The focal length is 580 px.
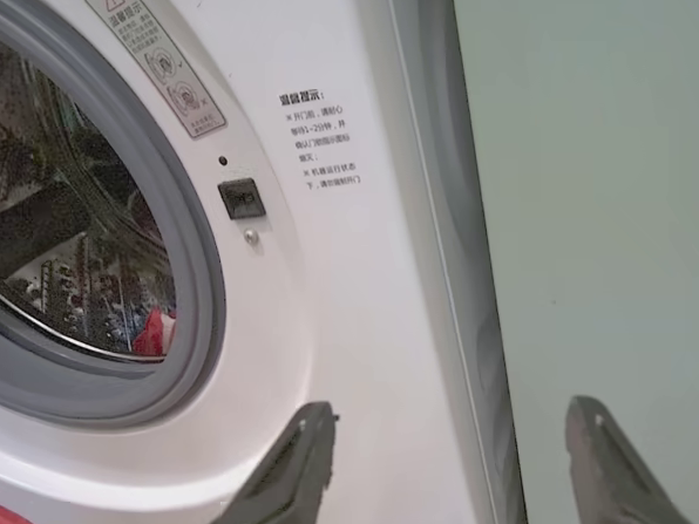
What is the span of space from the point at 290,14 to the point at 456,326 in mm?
184

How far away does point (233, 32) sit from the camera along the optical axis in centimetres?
28.0

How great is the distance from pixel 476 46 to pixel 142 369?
1.283ft

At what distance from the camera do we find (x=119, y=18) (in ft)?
1.028

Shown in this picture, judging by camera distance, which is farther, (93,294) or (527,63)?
(93,294)

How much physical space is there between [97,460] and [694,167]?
51.5 cm

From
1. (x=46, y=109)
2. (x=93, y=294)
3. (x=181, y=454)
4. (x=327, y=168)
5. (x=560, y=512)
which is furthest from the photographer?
(x=46, y=109)

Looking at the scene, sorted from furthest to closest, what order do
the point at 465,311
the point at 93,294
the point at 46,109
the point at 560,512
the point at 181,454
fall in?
the point at 46,109 > the point at 93,294 > the point at 181,454 > the point at 560,512 > the point at 465,311

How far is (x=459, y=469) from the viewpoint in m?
0.374

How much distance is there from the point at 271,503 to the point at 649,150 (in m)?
0.244

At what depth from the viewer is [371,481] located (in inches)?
15.94

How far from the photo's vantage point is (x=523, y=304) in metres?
0.307

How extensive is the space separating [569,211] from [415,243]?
8.1 centimetres

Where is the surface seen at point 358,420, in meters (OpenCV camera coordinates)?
(0.006, 0.107, 0.377)

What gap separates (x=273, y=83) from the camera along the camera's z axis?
285mm

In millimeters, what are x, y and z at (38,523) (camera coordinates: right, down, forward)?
(-298, 253, 569)

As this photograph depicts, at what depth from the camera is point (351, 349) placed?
350 mm

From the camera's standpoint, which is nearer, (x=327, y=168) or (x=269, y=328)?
(x=327, y=168)

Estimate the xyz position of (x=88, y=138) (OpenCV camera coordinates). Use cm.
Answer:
(-30.2, -14.0, 74.1)

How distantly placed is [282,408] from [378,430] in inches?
2.99

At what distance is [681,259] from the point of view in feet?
0.881

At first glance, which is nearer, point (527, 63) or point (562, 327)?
point (527, 63)

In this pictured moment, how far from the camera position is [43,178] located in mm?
719
